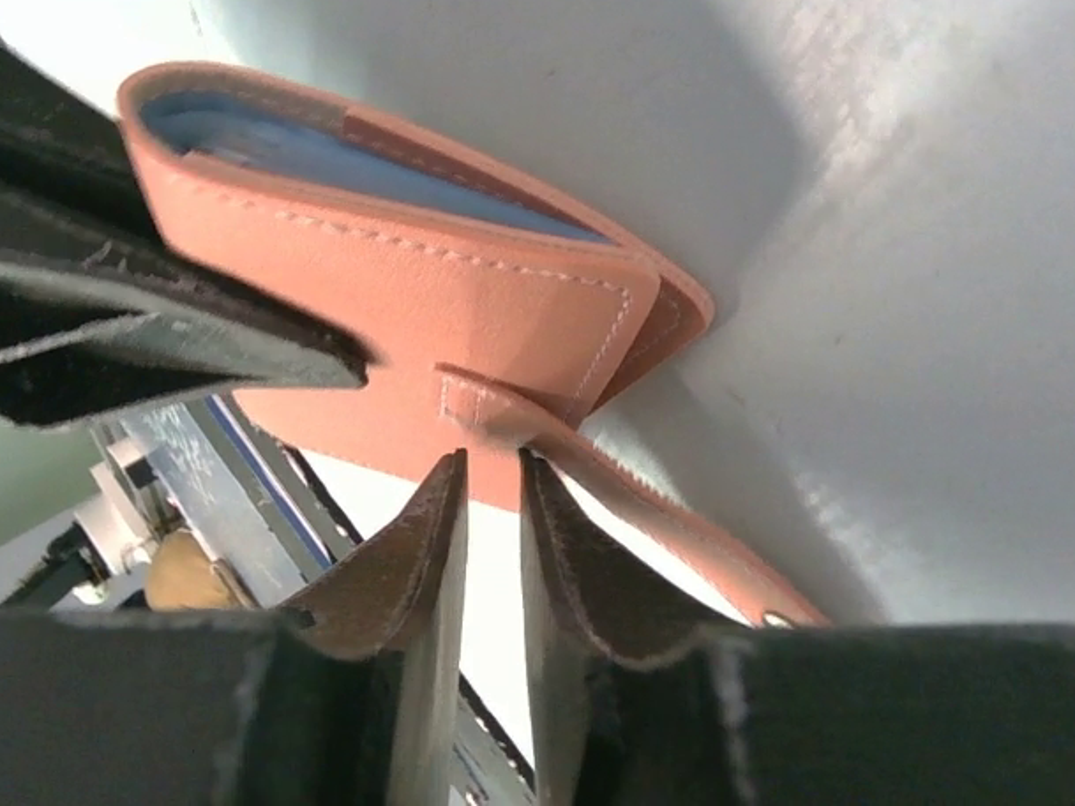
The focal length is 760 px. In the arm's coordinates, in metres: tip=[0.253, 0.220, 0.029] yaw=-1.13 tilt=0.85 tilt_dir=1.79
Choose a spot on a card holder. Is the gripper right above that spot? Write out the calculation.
Card holder: pixel (512, 307)
Spot straight below the gripper: (492, 468)
Error right in the picture ≈ 0.011 m
Error up in the picture ≈ 0.048 m
Picture right, in the arm's axes = (cos(yaw), sin(yaw)) = (cos(-1.13), sin(-1.13)) = (0.427, -0.904)
Picture up, in the arm's axes = (-sin(yaw), cos(yaw)) = (0.904, 0.427)
Move = error right × picture right + error up × picture up = 0.011 × (0.427, -0.904) + 0.048 × (0.904, 0.427) = (0.048, 0.011) m
Target = tip + move = (0.253, 0.220) + (0.048, 0.011) = (0.301, 0.231) m
Distance to move = √(0.048² + 0.011²) = 0.049 m
Lined up (within 0.02 m)? 0.049 ≥ 0.02, so no
